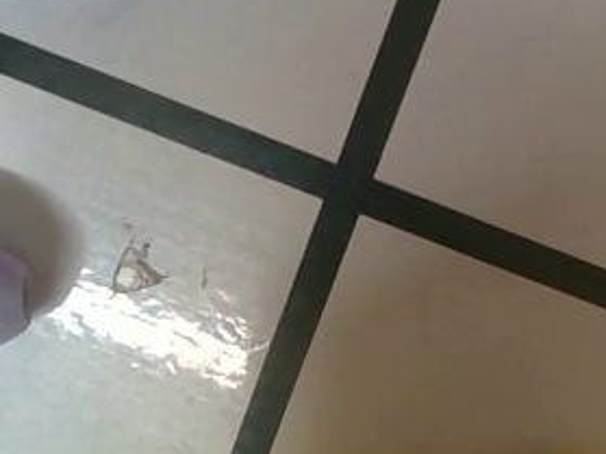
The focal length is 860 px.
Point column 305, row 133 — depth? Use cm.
8.7
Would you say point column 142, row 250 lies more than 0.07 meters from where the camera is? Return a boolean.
true
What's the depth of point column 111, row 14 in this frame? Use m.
0.088
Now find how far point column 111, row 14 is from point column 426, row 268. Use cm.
4.0
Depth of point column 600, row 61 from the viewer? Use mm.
79
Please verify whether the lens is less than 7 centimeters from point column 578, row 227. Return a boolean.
false
